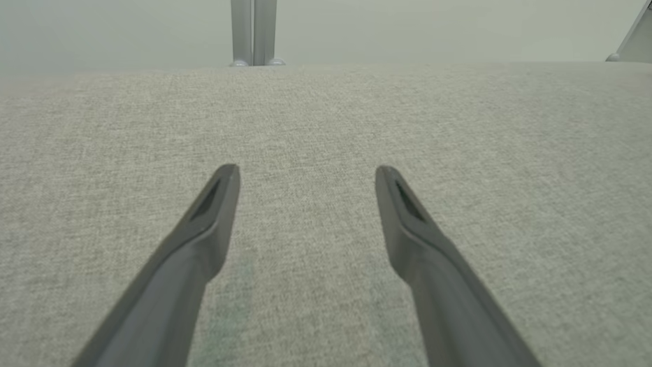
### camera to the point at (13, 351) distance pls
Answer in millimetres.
It's 89 mm away.

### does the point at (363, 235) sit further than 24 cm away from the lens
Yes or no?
No

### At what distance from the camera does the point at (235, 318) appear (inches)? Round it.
4 in or so.

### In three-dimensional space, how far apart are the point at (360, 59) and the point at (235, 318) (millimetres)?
That's roughly 620 mm.

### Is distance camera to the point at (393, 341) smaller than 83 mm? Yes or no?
No

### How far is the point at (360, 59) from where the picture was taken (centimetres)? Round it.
That's 65 cm.

